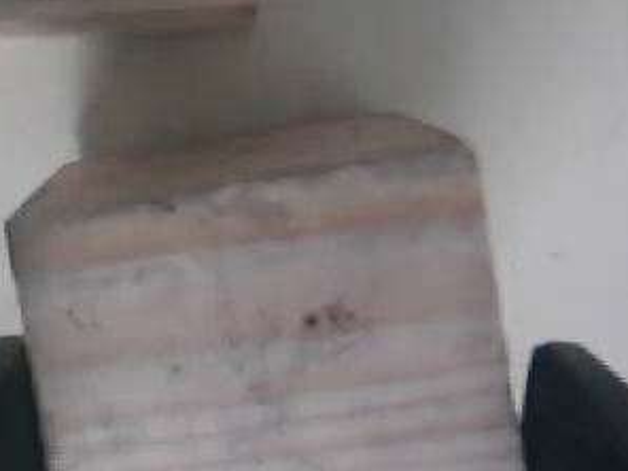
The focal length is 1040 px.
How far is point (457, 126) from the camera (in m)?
0.16
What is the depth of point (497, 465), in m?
0.11
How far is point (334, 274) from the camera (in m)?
0.11
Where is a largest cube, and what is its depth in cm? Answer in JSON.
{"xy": [266, 338], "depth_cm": 10.7}
